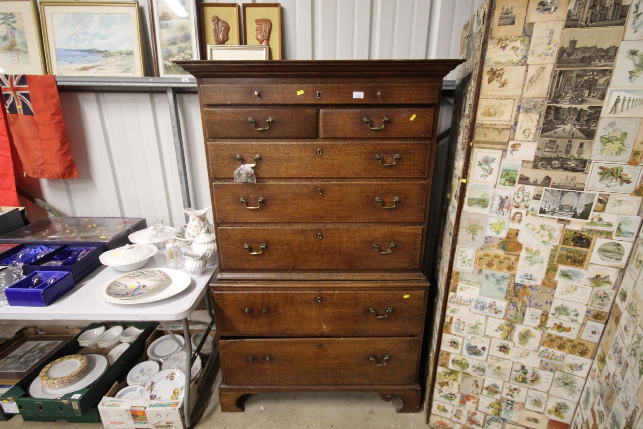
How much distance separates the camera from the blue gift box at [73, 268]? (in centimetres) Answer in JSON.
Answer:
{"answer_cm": 108.5}
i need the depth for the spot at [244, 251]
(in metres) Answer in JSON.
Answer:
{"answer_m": 1.060}
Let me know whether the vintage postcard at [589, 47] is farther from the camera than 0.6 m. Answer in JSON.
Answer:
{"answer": true}
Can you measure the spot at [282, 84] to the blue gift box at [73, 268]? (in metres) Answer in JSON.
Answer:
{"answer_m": 0.816}
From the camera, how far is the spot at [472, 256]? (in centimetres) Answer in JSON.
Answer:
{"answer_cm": 101.6}
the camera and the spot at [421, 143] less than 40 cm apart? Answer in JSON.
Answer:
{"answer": false}
